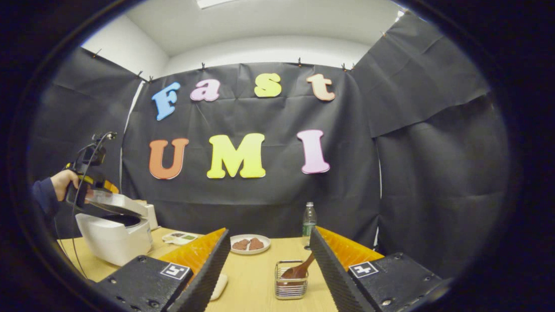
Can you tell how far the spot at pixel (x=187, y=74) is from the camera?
104.2cm or so.
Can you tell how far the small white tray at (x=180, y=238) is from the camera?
57.6cm or so.
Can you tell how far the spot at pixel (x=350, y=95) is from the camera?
105.8cm or so.
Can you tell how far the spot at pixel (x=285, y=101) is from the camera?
104.2cm or so.
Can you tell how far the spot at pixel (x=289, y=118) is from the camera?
100.2cm or so.
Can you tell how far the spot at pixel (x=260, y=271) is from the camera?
38.3cm or so.
